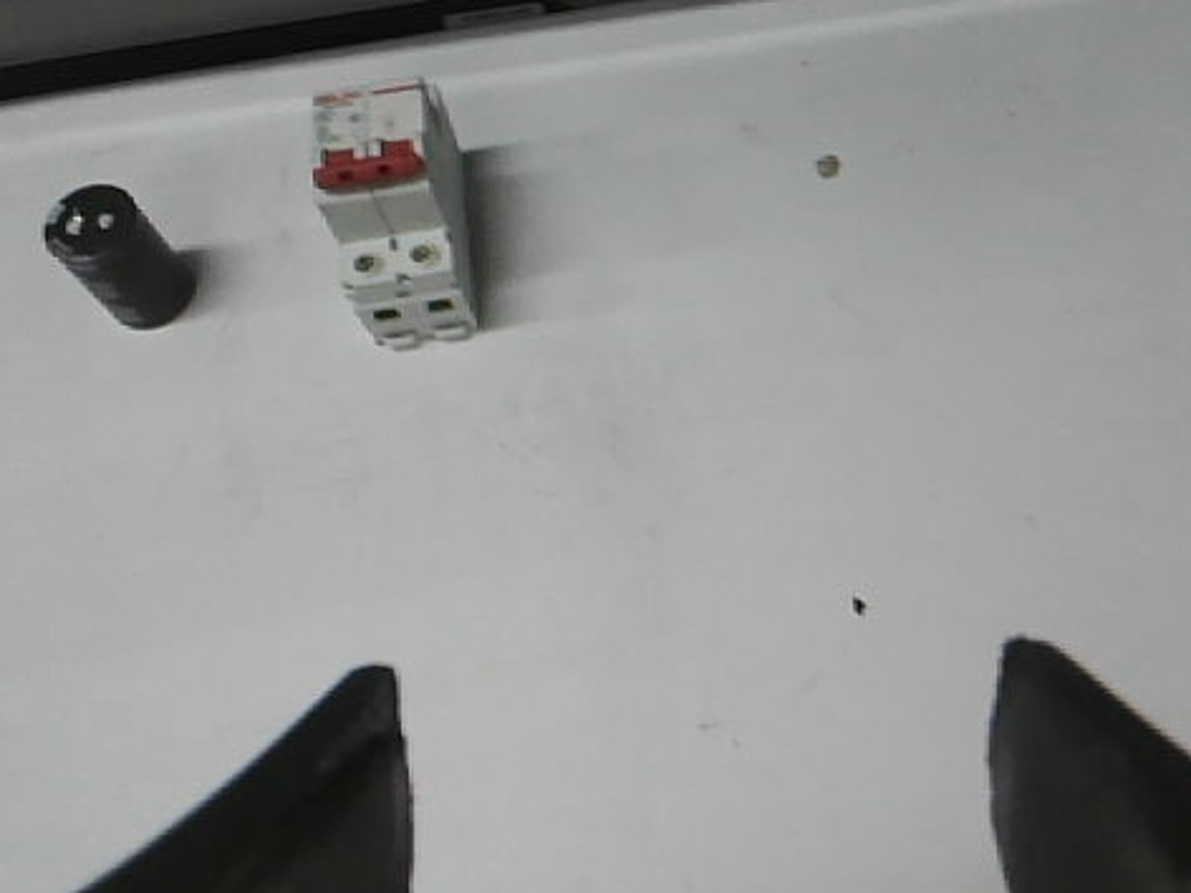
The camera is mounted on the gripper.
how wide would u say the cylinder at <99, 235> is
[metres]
About 0.03 m.
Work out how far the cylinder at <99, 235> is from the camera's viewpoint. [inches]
About 16 in.
